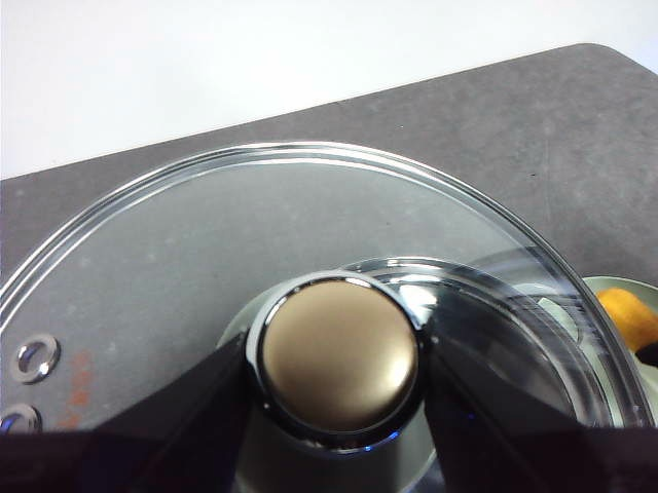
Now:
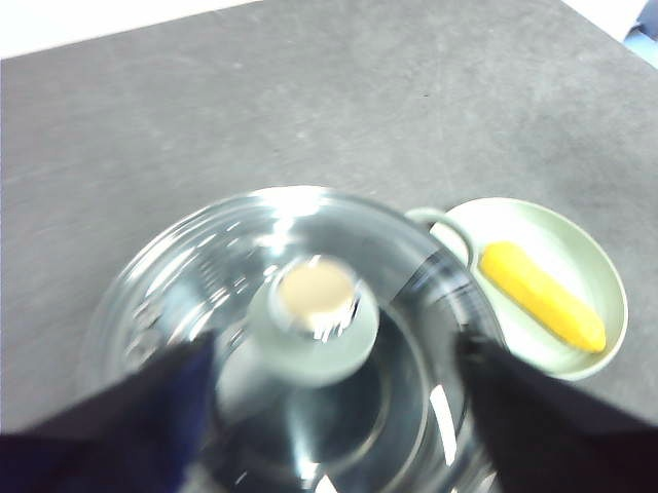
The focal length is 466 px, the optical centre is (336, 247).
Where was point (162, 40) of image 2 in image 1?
[295, 128]
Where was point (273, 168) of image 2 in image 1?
[385, 239]
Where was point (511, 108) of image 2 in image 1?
[622, 188]
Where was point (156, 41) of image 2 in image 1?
[290, 129]
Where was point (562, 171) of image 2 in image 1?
out of view
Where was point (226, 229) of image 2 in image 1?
hidden
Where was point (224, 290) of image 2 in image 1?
hidden
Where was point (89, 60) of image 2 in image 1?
[236, 144]
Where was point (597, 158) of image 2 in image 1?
out of view
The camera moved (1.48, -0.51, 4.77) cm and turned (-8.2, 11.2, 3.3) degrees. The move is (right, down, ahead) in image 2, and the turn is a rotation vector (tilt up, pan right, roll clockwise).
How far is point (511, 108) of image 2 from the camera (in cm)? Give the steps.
In image 1: (622, 188)
Lens distortion: small
With the camera's turn undone = (622, 188) rotated by (8.2, -11.2, -3.3) degrees = (510, 114)
Shift in y = 114 - 108 = 6 px, too small to triangulate
Estimated depth ~ 63.2 cm
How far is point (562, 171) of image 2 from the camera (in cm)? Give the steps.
In image 1: out of view, so can't triangulate
Estimated depth ~ 57.5 cm
